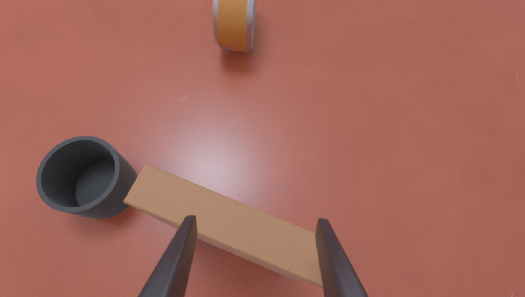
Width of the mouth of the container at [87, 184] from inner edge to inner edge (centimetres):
5 cm
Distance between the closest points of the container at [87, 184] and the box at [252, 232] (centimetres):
5 cm
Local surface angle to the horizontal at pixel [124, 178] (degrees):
89 deg
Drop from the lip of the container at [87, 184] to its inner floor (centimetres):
5 cm
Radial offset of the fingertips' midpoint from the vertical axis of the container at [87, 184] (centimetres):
14 cm
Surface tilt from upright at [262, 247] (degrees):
90 deg
